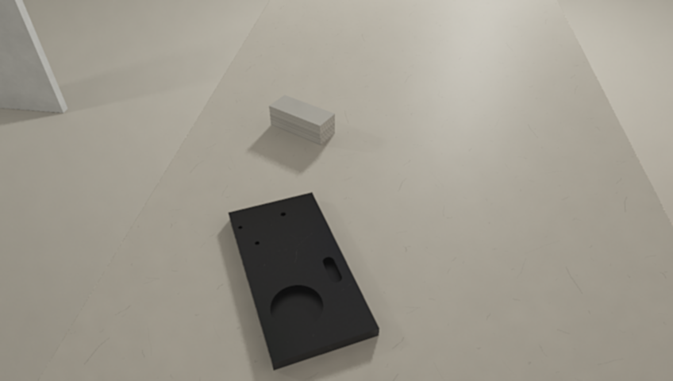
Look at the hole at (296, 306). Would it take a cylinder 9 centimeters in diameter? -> no
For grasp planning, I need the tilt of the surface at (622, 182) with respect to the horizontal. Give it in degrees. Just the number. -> 0
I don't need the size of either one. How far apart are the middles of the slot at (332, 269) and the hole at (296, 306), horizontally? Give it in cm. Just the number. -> 5
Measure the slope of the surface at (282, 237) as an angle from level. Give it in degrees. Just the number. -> 0
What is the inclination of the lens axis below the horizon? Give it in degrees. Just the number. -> 42
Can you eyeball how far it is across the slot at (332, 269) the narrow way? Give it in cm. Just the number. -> 1
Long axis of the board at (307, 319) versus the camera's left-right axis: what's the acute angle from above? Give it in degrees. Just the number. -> 70
